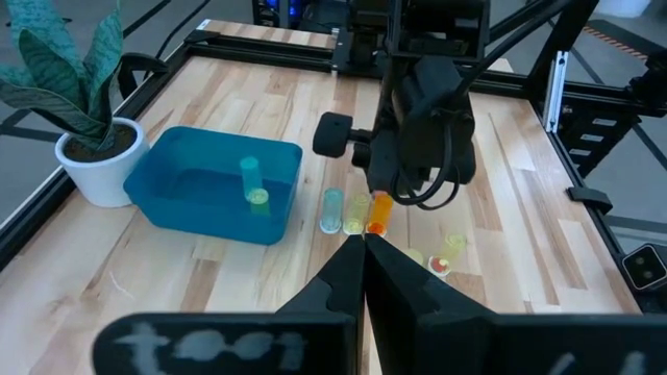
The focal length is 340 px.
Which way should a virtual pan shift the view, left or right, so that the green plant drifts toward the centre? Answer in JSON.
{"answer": "left"}
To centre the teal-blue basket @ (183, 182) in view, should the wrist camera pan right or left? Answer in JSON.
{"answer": "left"}
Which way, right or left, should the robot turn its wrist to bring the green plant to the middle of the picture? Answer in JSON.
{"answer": "left"}
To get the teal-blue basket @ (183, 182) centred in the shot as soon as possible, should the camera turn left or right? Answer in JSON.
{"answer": "left"}
